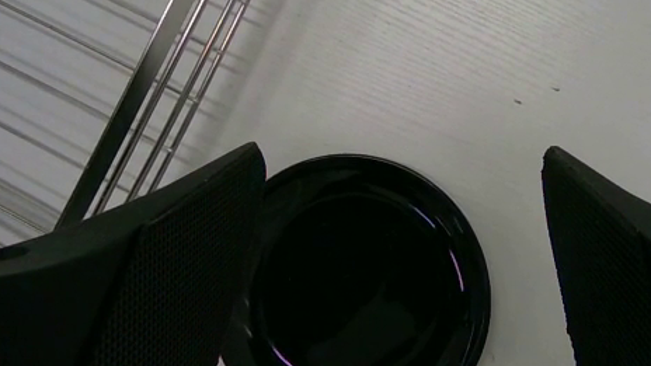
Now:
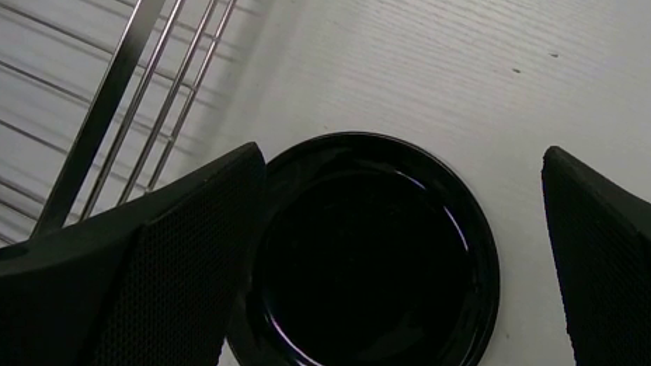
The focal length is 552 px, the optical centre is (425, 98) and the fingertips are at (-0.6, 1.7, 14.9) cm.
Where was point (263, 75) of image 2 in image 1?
[265, 88]
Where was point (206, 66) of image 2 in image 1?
[211, 77]
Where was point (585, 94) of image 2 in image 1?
[584, 130]
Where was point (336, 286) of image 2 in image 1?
[330, 303]
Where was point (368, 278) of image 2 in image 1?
[362, 296]
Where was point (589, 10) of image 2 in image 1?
[593, 47]
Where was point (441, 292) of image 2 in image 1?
[433, 313]
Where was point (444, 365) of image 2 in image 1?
out of view
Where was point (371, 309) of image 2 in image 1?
[364, 327]
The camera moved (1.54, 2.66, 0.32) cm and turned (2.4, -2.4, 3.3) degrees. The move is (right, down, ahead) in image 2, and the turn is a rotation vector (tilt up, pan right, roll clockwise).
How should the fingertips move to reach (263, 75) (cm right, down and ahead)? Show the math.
In image 1: (265, 88)
Lens distortion: small
Without the rotation = (265, 88) rotated by (-2.4, 2.4, -3.3) degrees = (290, 120)
Shift in y = 120 - 75 = 45 px
Pixels from centre = 120 - 98 = 22 px
Depth = (focal length * move down - pixels from centre * move ahead) / shift = (552 * 2.66 - 22 * 0.32) / 45 = (1468.32 - 7.04) / 45 = 1461.28 / 45 = 32.5 cm
Right of the camera = (x - centre x) * depth / focal length = (263 - 425) * 32.5 / 552 = -9.5 cm
Down from the camera = (y - centre y) * depth / focal length = (75 - 98) * 32.5 / 552 = -1.4 cm
Offset = (right, down, depth) - fingertips = (-9.5, -1.4, 32.5) - (-0.6, 1.7, 14.9) = (-8.9, -3.1, 17.6) cm
Between the fingers? no
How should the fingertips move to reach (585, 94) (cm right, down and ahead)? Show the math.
In image 1: (584, 130)
Lens distortion: small
Without the rotation = (584, 130) rotated by (-2.4, 2.4, -3.3) degrees = (612, 144)
Shift in y = 144 - 94 = 50 px
Pixels from centre = 144 - 98 = 46 px
Depth = (focal length * move down - pixels from centre * move ahead) / shift = (552 * 2.66 - 46 * 0.32) / 50 = (1468.32 - 14.72) / 50 = 1453.6 / 50 = 29.1 cm
Right of the camera = (x - centre x) * depth / focal length = (585 - 425) * 29.1 / 552 = 8.4 cm
Down from the camera = (y - centre y) * depth / focal length = (94 - 98) * 29.1 / 552 = -0.2 cm
Offset = (right, down, depth) - fingertips = (8.4, -0.2, 29.1) - (-0.6, 1.7, 14.9) = (9.0, -1.9, 14.2) cm
Between the fingers? no
